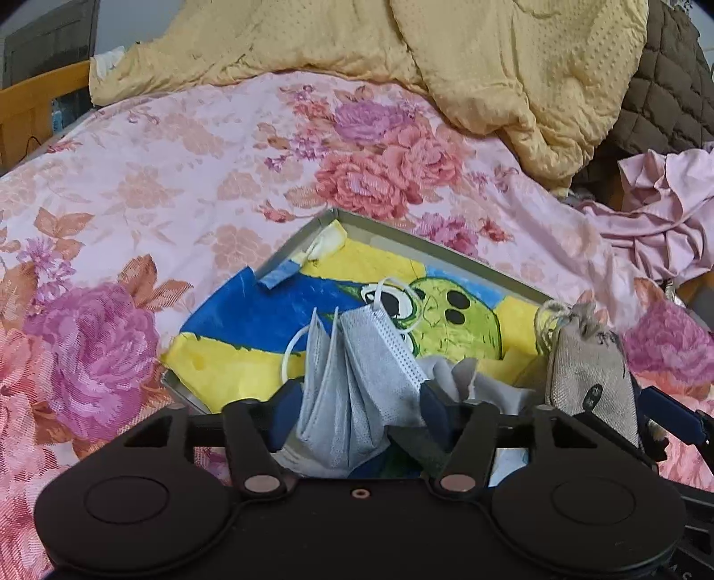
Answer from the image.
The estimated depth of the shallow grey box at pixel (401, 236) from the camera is 342 millimetres.
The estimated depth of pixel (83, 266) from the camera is 209 millimetres.
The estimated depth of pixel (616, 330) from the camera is 318 millimetres.
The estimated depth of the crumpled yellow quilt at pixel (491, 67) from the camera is 549 millimetres.
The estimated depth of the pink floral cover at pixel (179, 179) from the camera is 343 millimetres.
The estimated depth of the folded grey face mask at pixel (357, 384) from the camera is 175 millimetres.
